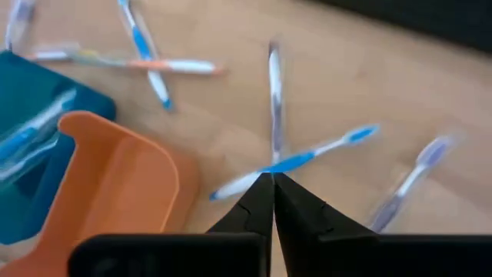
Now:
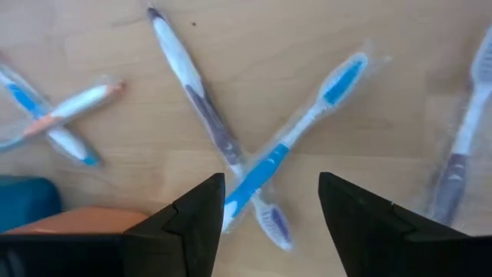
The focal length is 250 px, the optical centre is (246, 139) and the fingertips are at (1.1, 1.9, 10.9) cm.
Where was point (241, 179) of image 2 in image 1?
[277, 162]
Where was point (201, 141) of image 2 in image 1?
[260, 129]
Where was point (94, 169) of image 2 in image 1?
[163, 112]
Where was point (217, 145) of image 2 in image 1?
[274, 136]
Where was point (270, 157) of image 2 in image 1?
[301, 156]
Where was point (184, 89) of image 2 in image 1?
[271, 96]
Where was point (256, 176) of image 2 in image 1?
[287, 164]
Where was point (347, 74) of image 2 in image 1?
[365, 131]
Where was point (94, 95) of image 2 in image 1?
[202, 67]
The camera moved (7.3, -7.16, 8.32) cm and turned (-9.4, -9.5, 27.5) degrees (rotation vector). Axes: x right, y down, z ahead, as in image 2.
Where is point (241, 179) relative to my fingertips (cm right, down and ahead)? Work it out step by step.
Same point in image 1: (277, 162)
Lens distortion: small
Without the rotation = (277, 162) rotated by (9.4, 9.5, -27.5) degrees = (317, 95)
Disparity in y = 95 − 179 = -84 px
Pixels from centre = 95 − 139 = -44 px
Depth = (focal length × move down − pixels from centre × move ahead) / disparity = (250 × (-7.16) − (-44) × 8.32) / (-84) = (-1790 − (-366.08)) / (-84) = -1423.92 / (-84) = 17.0 cm
Right of the camera = (x − centre x) × depth / focal length = (241 − 246) × 17.0 / 250 = -0.3 cm
Down from the camera = (y − centre y) × depth / focal length = (179 − 139) × 17.0 / 250 = 2.7 cm
Offset = (right, down, depth) − fingertips = (-0.3, 2.7, 17.0) − (1.1, 1.9, 10.9) = (-1.4, 0.8, 6.1) cm
Is that point where the fingertips would close? no
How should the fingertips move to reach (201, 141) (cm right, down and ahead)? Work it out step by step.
Same point in image 1: (260, 129)
Lens distortion: small
Without the rotation = (260, 129) rotated by (9.4, 9.5, -27.5) degrees = (285, 72)
Disparity in x = 285 − 201 = 84 px
Pixels from centre = 285 − 246 = 39 px
Depth = (focal length × move right − pixels from centre × move ahead) / disparity = (250 × 7.3 − 39 × 8.32) / 84 = (1825 − 324.48) / 84 = 1500.52 / 84 = 17.9 cm
Right of the camera = (x − centre x) × depth / focal length = (201 − 246) × 17.9 / 250 = -3.2 cm
Down from the camera = (y − centre y) × depth / focal length = (141 − 139) × 17.9 / 250 = 0.1 cm
Offset = (right, down, depth) − fingertips = (-3.2, 0.1, 17.9) − (1.1, 1.9, 10.9) = (-4.3, -1.8, 7.0) cm
Is that point where the fingertips would close? no
